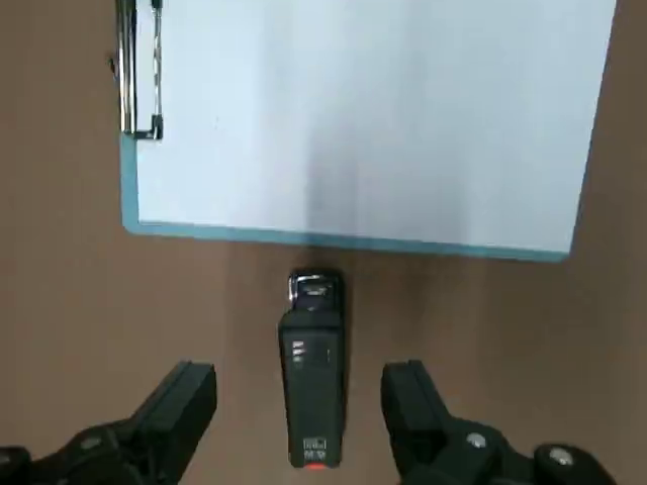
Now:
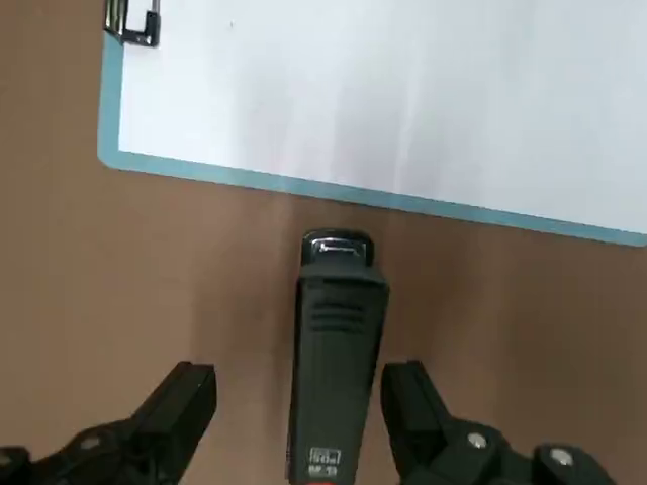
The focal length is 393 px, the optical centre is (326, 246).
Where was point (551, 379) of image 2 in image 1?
[503, 372]
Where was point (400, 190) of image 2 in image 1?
[366, 233]
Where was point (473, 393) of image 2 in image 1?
[440, 388]
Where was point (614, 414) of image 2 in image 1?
[556, 396]
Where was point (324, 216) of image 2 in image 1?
[307, 259]
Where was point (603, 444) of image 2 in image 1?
[549, 419]
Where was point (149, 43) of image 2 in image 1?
[155, 138]
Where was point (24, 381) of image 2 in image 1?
[84, 404]
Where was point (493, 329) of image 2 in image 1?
[452, 336]
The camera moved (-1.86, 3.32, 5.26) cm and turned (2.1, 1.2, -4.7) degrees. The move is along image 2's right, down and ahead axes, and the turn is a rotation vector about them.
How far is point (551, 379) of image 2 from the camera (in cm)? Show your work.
Match in image 1: (503, 372)
Lens distortion: small
Without the rotation = (503, 372) rotated by (-2.1, -1.2, 4.7) degrees = (484, 401)
Disparity in x = 484 - 551 = -67 px
Pixels from centre = 484 - 326 = 158 px
Depth = (focal length * move right - pixels from centre * move ahead) / disparity = (393 * (-1.86) - 158 * 5.26) / (-67) = (-730.98 - 831.08) / (-67) = -1562.06 / (-67) = 23.3 cm
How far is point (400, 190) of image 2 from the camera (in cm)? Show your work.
Match in image 1: (366, 233)
Lens distortion: small
Without the rotation = (366, 233) rotated by (-2.1, -1.2, 4.7) degrees = (358, 250)
Disparity in y = 250 - 190 = 60 px
Pixels from centre = 250 - 246 = 4 px
Depth = (focal length * move down - pixels from centre * move ahead) / disparity = (393 * 3.32 - 4 * 5.26) / 60 = (1304.76 - 21.04) / 60 = 1283.72 / 60 = 21.4 cm
